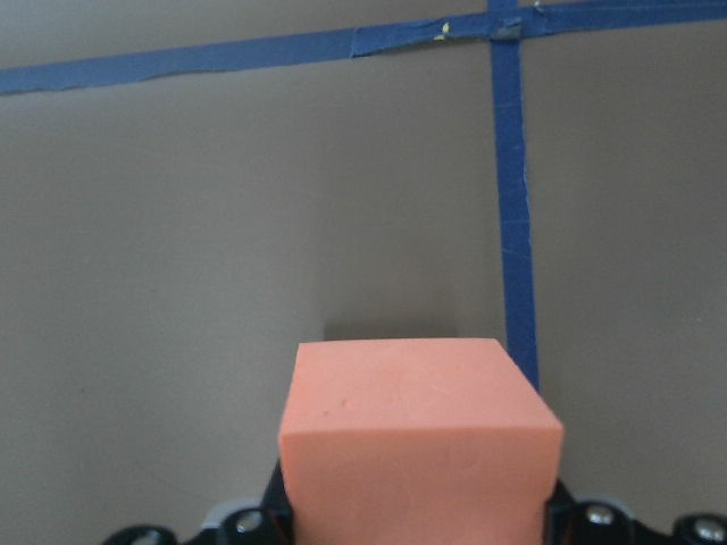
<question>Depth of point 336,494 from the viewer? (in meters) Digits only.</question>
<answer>0.116</answer>
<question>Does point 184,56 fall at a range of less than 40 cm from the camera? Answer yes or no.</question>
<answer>Yes</answer>
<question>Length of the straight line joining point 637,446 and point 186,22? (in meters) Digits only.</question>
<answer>0.211</answer>
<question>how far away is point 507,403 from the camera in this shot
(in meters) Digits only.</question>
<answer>0.124</answer>
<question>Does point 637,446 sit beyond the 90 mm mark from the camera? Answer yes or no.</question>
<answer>Yes</answer>
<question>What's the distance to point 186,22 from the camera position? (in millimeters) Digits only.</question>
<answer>179</answer>
